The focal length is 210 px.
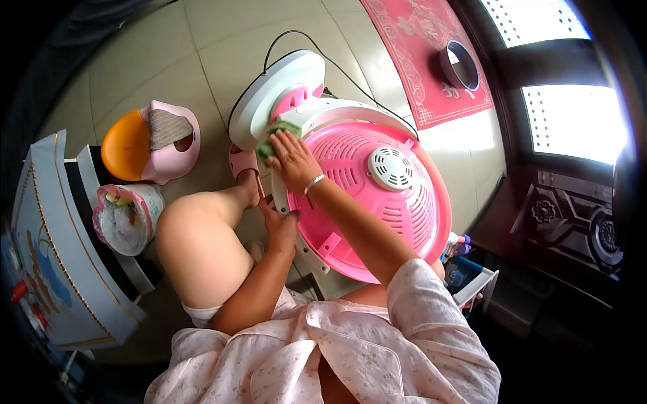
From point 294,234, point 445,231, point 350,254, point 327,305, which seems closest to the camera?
point 327,305

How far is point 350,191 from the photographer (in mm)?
438

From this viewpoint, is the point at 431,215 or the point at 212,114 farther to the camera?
the point at 212,114

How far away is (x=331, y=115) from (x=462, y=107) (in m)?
1.035

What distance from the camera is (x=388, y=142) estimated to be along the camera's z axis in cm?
51.7

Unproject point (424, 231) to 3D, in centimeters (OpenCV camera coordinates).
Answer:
(28.1, 8.4, 47.1)

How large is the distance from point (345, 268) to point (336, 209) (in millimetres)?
179

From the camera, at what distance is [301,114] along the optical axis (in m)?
0.507

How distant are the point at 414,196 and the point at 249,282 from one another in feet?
1.311

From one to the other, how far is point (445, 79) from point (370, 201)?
41.06 inches

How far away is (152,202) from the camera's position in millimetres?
542

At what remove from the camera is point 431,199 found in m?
0.494

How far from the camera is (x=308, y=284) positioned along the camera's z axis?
86.9cm

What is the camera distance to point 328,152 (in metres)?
0.508

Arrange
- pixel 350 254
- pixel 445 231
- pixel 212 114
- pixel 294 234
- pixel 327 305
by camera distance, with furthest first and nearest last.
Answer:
pixel 212 114 → pixel 445 231 → pixel 350 254 → pixel 294 234 → pixel 327 305

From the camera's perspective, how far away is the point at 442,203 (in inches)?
22.17

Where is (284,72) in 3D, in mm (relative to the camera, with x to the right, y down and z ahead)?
(-72, -304, 428)

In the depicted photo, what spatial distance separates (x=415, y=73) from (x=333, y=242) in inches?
37.71

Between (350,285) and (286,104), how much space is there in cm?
84.1

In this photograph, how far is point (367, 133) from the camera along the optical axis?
0.545m

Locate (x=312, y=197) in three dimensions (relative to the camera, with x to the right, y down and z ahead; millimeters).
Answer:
(-3, -2, 386)

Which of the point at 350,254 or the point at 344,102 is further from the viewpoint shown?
the point at 344,102

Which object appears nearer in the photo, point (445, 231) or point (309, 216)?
point (309, 216)
